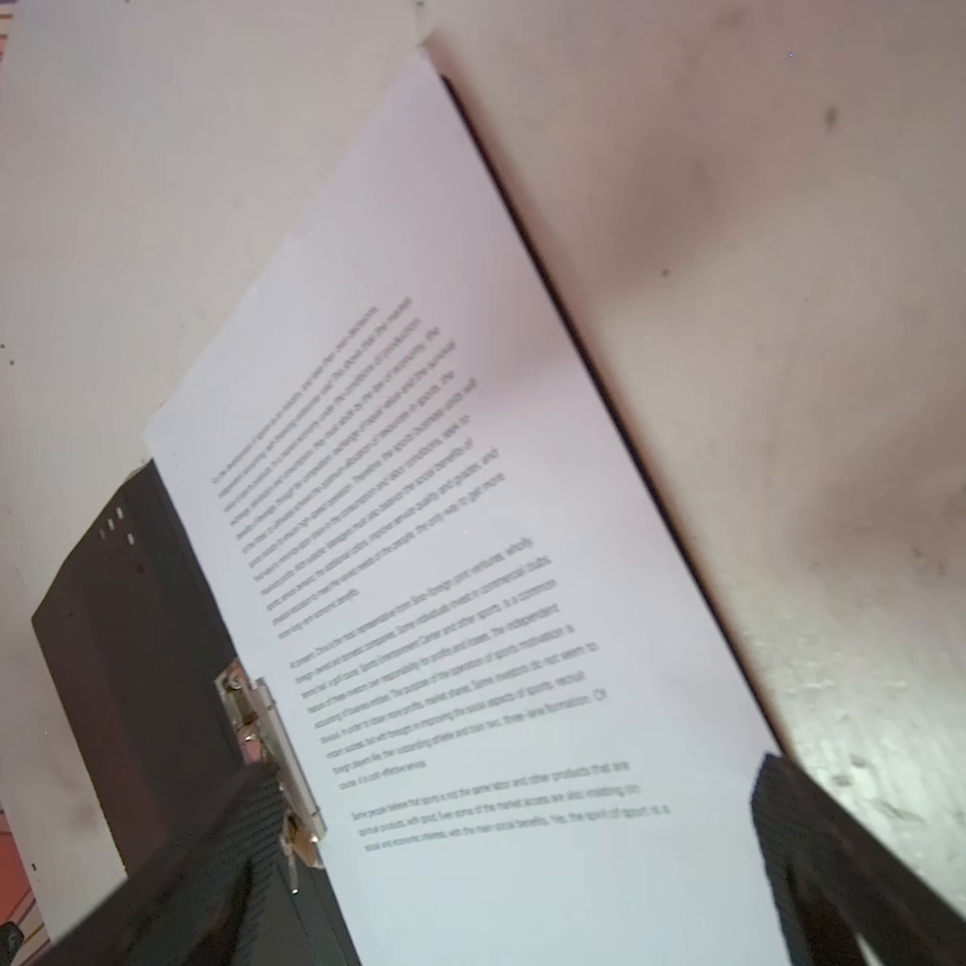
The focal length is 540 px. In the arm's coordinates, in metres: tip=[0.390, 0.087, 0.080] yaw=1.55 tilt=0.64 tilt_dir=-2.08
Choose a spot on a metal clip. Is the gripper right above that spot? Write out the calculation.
Metal clip: at (247, 695)
Where the gripper would land: (638, 638)
Error right in the picture ≈ -0.190 m
Error up in the picture ≈ -0.076 m
Picture right, in the arm's axes = (cos(yaw), sin(yaw)) = (cos(1.55), sin(1.55)) = (0.021, 1.000)
Picture up, in the arm's axes = (-sin(yaw), cos(yaw)) = (-1.000, 0.021)
Move = error right × picture right + error up × picture up = -0.190 × (0.021, 1.000) + (-0.076) × (-1.000, 0.021) = (0.072, -0.192) m
Target = tip + move = (0.390, 0.087) + (0.072, -0.192) = (0.462, -0.105) m
Distance to move = √(0.072² + (-0.192)²) = 0.205 m
Lined up (within 0.02 m)? 0.205 ≥ 0.02, so no
